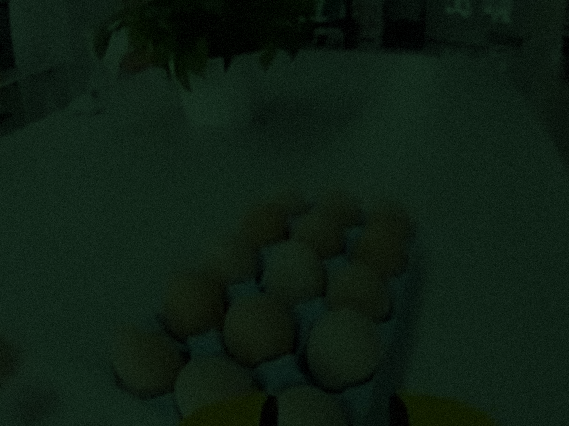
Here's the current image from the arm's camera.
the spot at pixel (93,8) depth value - 2.618 metres
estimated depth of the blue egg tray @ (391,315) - 0.235 metres
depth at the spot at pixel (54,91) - 2.658 metres
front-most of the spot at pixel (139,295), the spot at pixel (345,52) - The spot at pixel (139,295)
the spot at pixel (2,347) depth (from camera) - 0.193 metres
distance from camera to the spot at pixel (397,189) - 0.448 metres
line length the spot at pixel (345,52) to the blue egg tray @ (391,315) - 1.524 metres
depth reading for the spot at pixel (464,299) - 0.282 metres
